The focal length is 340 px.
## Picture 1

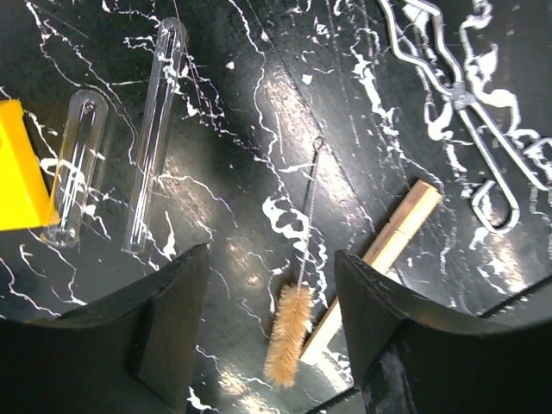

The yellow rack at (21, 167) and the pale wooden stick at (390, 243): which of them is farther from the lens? The pale wooden stick.
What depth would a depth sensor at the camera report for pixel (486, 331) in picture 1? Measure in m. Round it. About 0.06 m.
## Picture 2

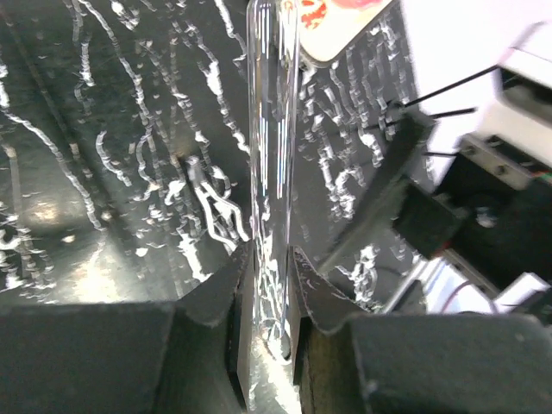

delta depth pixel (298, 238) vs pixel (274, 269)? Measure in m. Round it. About 0.22 m.
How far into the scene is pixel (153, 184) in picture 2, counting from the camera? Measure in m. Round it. About 0.25 m.
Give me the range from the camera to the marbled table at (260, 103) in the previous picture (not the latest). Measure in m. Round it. About 0.22 m.
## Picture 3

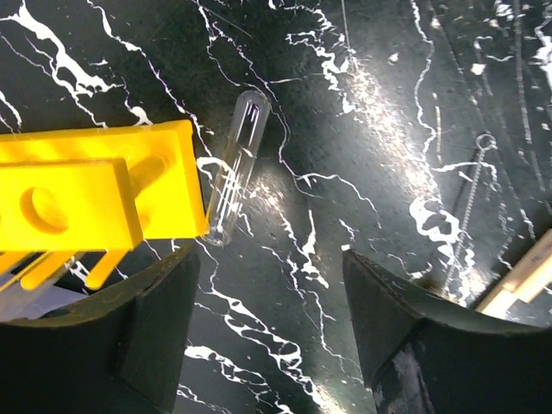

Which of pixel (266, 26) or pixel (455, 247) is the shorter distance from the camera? Pixel (266, 26).
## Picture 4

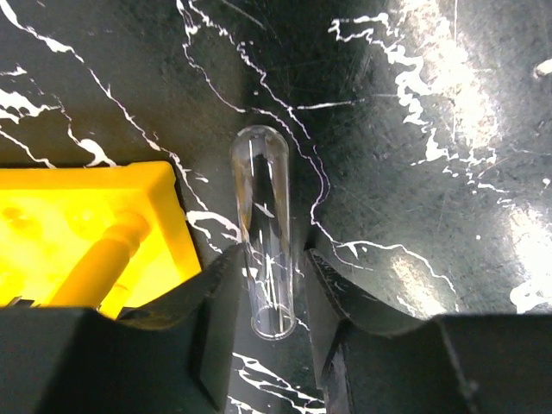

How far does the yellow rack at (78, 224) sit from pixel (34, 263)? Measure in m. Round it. About 0.04 m.
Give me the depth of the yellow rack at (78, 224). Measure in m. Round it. About 0.14 m.
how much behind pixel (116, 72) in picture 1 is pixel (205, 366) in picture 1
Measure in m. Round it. About 0.09 m.
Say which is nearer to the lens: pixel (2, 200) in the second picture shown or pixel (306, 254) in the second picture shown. Pixel (2, 200) in the second picture shown.
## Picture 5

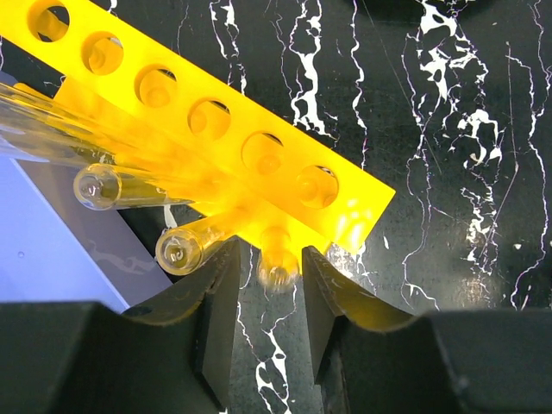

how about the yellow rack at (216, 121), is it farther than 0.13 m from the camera Yes.
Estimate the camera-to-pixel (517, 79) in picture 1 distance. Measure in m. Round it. About 0.23 m.
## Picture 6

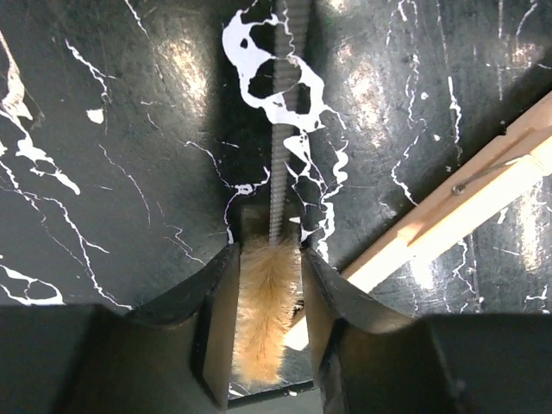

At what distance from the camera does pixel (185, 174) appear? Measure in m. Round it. About 0.13 m.
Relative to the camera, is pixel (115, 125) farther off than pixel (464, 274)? No.
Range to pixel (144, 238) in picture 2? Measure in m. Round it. About 0.25 m.
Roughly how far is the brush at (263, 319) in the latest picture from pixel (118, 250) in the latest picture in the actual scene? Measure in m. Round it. About 0.07 m.
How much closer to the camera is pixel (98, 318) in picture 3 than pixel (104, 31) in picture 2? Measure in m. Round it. 0.16 m.
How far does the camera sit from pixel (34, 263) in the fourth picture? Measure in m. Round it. About 0.16 m.
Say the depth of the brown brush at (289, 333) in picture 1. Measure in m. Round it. About 0.26 m.
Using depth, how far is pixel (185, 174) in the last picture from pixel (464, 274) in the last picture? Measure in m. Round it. About 0.14 m.
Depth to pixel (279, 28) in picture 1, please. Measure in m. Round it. About 0.20 m.
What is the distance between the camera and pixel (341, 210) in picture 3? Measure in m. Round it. About 0.23 m.
